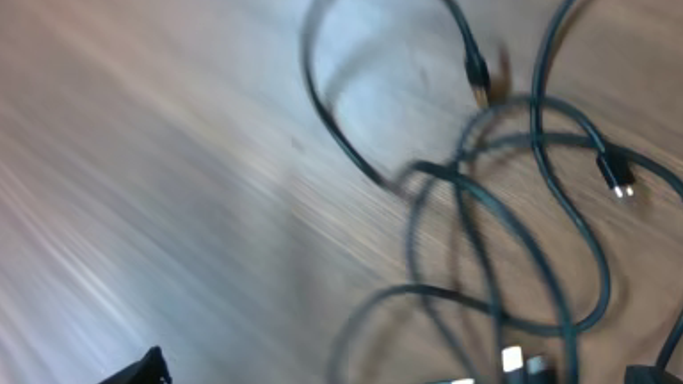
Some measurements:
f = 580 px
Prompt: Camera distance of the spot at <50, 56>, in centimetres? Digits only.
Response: 52.0

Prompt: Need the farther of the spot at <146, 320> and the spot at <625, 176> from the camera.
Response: spot at <146, 320>

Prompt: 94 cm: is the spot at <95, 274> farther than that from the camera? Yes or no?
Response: no

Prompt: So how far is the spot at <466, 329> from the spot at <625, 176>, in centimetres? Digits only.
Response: 12.8

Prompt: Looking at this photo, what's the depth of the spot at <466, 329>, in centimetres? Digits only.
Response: 34.2

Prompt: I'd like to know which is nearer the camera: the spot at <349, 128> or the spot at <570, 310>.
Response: spot at <570, 310>

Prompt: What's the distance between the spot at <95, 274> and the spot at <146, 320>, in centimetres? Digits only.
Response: 6.2

